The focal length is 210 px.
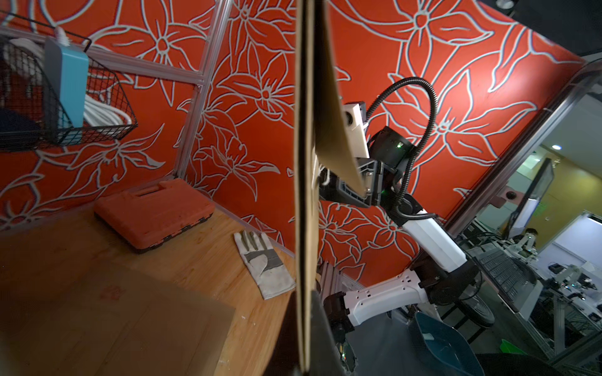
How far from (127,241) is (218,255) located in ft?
0.774

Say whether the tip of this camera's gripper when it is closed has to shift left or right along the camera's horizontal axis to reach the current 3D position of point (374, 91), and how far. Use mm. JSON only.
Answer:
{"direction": "right", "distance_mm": 225}

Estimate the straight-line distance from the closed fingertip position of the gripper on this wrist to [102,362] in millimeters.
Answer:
518

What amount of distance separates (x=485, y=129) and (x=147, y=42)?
984 millimetres

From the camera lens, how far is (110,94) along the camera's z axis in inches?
21.22

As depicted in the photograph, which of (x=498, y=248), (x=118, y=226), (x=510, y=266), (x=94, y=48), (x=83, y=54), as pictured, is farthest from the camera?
(x=498, y=248)

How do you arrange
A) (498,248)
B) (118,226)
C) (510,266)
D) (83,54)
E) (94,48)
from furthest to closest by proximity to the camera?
1. (498,248)
2. (510,266)
3. (118,226)
4. (94,48)
5. (83,54)

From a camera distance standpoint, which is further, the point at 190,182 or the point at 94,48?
the point at 190,182

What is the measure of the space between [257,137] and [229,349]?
618 mm

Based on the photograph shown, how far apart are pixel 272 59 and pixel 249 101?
160mm

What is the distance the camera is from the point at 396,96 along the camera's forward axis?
2.194ft

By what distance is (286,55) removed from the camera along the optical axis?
0.715m

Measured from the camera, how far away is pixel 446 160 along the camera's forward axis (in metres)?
0.686

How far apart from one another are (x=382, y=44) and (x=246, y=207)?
744 mm

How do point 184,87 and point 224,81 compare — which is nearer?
point 184,87

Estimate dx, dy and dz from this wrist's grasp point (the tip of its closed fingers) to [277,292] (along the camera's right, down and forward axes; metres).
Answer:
(-0.083, 0.273, 0.564)

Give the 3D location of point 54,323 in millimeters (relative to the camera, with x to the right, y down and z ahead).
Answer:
(-454, 241, 383)

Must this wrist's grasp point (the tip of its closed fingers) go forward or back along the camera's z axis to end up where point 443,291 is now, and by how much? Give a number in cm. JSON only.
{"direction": "forward", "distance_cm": 36.6}

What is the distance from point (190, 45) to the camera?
0.675m

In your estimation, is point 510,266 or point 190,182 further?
point 190,182

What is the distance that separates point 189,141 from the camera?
0.870 m

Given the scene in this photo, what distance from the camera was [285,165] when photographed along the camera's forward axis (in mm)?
821

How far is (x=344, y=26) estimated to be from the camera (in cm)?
65.1

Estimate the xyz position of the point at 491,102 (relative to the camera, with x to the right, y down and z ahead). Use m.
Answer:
(0.546, -0.218, 0.617)

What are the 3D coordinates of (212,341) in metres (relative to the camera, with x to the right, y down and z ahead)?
(-0.208, 0.337, 0.477)

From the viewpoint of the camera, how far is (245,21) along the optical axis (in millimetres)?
716

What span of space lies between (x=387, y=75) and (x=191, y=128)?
2.438 ft
